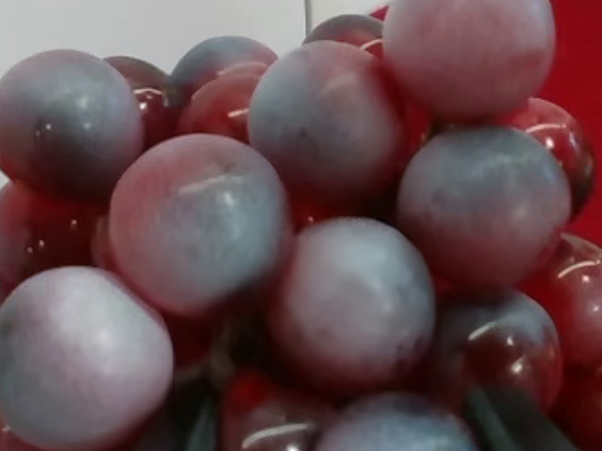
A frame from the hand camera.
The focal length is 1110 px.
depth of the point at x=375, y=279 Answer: I'd say 4 inches.
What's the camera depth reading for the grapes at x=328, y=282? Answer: It's 4 inches away.
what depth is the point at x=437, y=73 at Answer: Depth: 4 inches.
